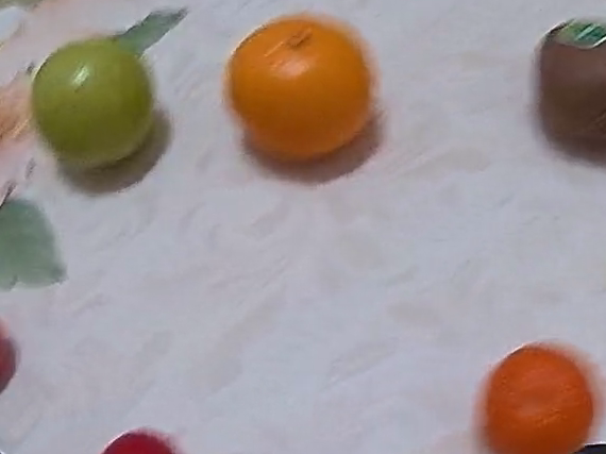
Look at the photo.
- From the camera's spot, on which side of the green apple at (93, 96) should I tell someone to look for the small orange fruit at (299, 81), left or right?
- right
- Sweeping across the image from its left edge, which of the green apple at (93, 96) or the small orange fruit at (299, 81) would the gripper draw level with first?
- the green apple
